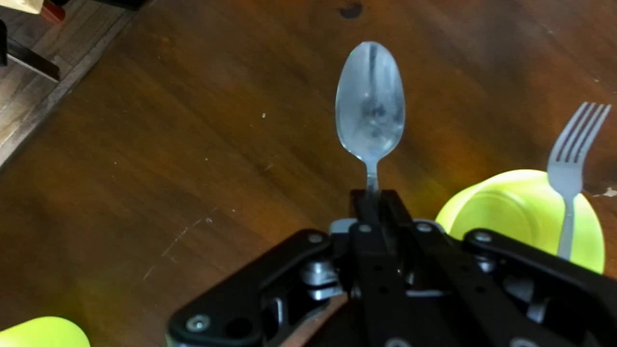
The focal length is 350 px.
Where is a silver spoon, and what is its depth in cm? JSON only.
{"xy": [370, 100], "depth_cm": 16.5}
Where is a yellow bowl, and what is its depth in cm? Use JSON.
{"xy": [520, 180], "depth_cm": 25.4}
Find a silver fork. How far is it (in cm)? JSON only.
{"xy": [566, 178], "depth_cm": 24.4}
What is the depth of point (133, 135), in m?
0.26
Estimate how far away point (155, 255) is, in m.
0.26
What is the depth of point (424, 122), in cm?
28.2
